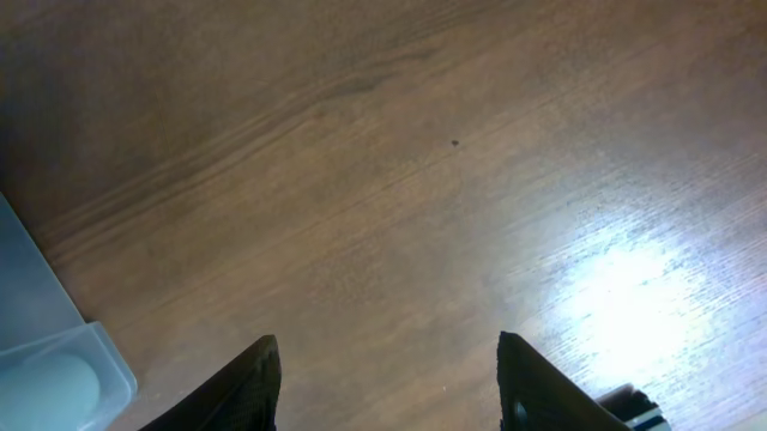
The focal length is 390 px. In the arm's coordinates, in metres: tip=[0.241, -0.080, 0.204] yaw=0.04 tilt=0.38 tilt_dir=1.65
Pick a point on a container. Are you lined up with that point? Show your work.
Container: pixel (35, 347)
Going straight down, the gripper lands at: (386, 244)
Error right in the picture ≈ -0.293 m
Error up in the picture ≈ -0.089 m
Picture right, in the arm's axes = (cos(yaw), sin(yaw)) = (cos(0.04), sin(0.04)) = (0.999, 0.040)
Picture up, in the arm's axes = (-sin(yaw), cos(yaw)) = (-0.040, 0.999)
Move = error right × picture right + error up × picture up = -0.293 × (0.999, 0.040) + (-0.089) × (-0.040, 0.999) = (-0.289, -0.101) m
New position = tip + move = (0.241, -0.080) + (-0.289, -0.101) = (-0.048, -0.181) m
Distance to move = √((-0.289)² + (-0.101)²) = 0.306 m
Lined up (within 0.02 m)? 0.306 ≥ 0.02, so no
